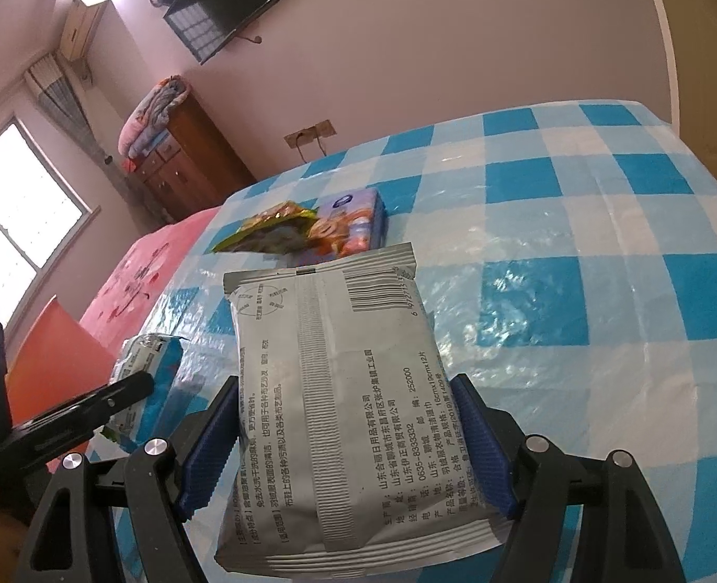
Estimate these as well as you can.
Q1. Guess how far the tablecloth at [583, 291] is from the lens. Use metres. Round it.
A1. Approx. 0.13 metres.

Q2. Along the viewing direction, how far away is point [581, 262], in metres? Round it.
A2. Approx. 0.14 metres.

Q3. Which of the silver pouch at [339, 395] and point [561, 488] is at the greater distance from the camera?
A3. The silver pouch at [339, 395].

Q4. Checking: how far is point [148, 103] from my camera right now, in metres? Round it.
A4. Approx. 1.35 metres.

Q5. Let me know the depth of point [277, 59]. Use metres. Round it.
A5. Approx. 1.25 metres.

